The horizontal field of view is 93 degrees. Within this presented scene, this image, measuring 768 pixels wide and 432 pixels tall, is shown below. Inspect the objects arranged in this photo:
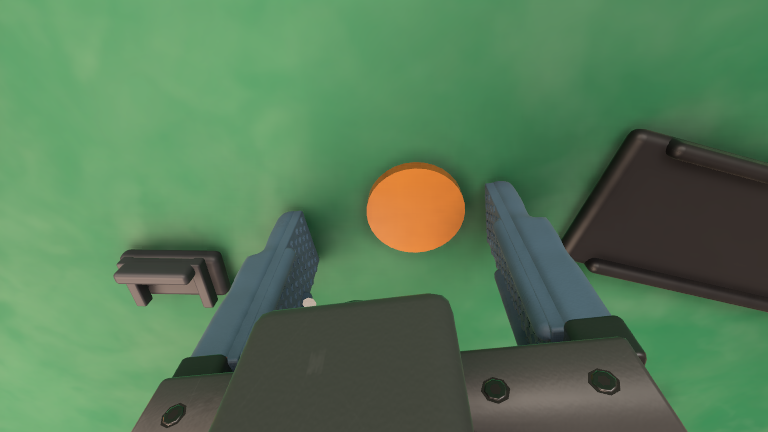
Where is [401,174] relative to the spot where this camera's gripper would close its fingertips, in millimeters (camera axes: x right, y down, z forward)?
(1, -20, -19)

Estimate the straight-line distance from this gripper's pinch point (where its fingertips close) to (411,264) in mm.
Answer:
24

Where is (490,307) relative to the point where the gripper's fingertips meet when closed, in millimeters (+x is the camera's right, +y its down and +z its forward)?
(49, 43, 25)

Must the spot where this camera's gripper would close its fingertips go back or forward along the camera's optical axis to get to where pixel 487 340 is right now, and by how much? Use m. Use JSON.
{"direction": "forward", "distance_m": 0.039}

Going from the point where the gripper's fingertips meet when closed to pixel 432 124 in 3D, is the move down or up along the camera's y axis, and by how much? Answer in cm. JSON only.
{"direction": "up", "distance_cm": 3.8}

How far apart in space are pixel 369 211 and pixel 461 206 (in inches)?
1.47

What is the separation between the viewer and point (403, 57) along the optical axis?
4.84 inches

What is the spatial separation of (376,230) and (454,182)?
1.49 inches

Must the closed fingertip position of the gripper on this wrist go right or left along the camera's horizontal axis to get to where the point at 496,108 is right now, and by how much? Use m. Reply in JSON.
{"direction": "right", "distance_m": 0.035}

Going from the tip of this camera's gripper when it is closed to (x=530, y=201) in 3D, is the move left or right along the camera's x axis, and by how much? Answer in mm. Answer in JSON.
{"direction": "right", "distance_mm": 56}

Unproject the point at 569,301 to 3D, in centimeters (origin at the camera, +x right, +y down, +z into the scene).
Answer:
(4.5, 2.1, 8.7)

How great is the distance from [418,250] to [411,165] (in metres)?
0.04

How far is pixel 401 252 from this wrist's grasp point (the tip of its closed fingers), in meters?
0.02

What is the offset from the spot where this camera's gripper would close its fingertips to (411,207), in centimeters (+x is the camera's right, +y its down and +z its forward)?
(0.6, -0.7, -1.1)

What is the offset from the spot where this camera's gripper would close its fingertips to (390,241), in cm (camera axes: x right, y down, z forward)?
(-0.2, 0.7, -0.2)

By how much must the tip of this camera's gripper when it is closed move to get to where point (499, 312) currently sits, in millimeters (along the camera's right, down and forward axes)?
(54, 46, 27)

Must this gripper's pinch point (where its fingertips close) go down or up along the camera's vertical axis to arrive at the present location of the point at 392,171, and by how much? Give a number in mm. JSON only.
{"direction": "up", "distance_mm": 21}

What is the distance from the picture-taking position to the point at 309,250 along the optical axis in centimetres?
15.7

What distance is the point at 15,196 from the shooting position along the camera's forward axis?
6.20 inches

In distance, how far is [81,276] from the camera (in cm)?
18.1
